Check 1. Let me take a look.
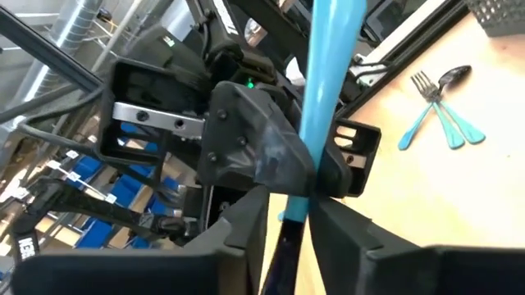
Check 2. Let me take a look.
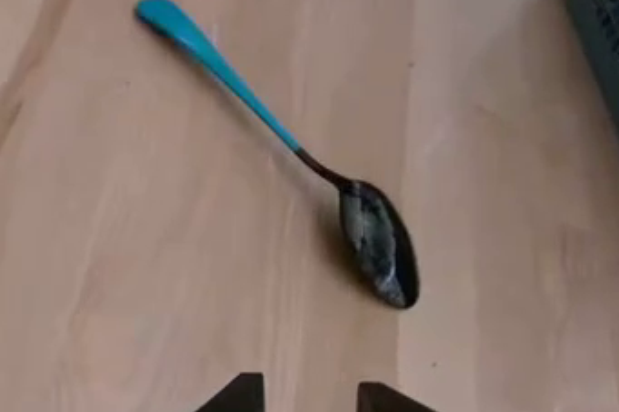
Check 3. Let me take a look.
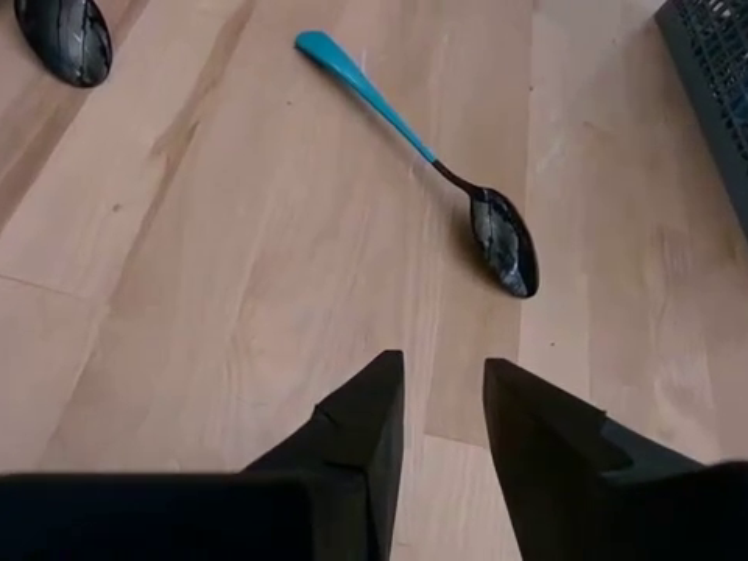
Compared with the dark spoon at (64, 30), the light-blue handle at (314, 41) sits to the right in the photo.
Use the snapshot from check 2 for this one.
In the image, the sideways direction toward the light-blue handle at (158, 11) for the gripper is left.
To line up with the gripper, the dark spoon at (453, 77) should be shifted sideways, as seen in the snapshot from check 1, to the left.
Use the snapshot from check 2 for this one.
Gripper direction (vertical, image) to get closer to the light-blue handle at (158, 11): up.
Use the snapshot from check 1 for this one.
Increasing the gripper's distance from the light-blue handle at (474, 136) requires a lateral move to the left.
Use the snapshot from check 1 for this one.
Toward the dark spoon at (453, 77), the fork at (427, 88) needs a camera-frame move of 25 mm right, 13 mm up and 22 mm back.
